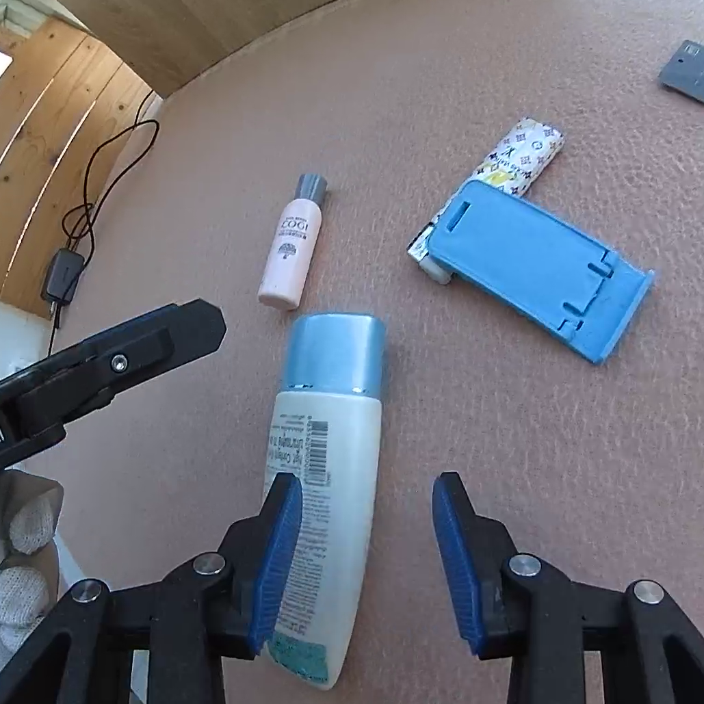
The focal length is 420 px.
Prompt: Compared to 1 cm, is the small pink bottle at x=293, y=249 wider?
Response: yes

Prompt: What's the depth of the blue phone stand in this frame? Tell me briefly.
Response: It's 13.0 cm away.

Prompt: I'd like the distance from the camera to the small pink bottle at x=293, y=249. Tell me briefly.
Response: Roughly 18.8 cm.

